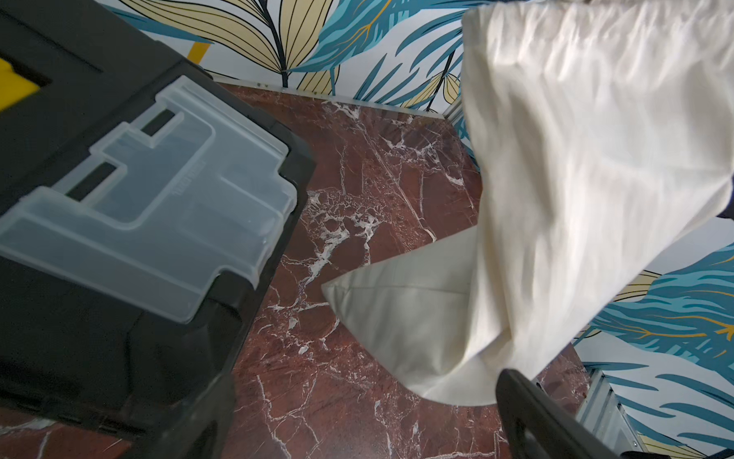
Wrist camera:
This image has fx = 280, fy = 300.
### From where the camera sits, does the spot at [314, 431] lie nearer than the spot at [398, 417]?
Yes

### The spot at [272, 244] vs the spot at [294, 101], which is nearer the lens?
spot at [272, 244]

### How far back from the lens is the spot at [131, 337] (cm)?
11.8

